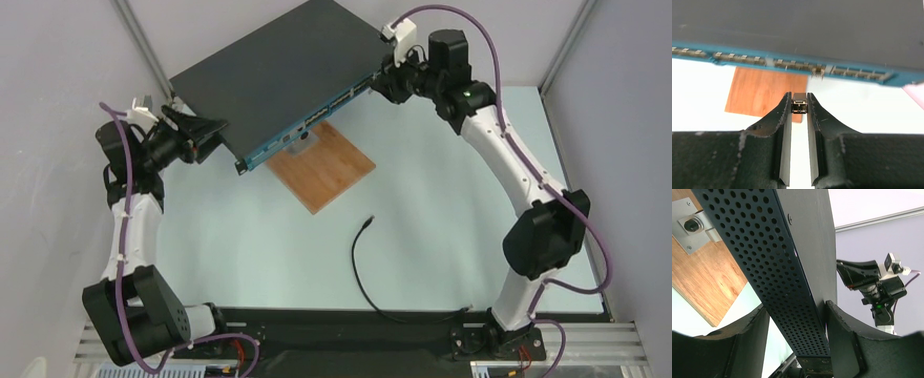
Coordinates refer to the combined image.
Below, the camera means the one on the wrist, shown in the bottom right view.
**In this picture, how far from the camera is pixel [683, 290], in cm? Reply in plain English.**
Looking through the camera, pixel [683, 290] is about 29.9 cm away.

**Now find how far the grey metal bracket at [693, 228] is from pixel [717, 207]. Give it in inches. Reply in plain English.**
The Euclidean distance from pixel [717, 207] to the grey metal bracket at [693, 228] measures 11.0 in.

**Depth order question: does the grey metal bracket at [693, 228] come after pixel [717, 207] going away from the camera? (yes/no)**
yes

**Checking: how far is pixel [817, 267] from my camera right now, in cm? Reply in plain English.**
Pixel [817, 267] has a depth from the camera of 13.5 cm.

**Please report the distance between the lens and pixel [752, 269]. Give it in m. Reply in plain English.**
From the lens, pixel [752, 269] is about 0.097 m away.

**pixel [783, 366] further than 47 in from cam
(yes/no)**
no

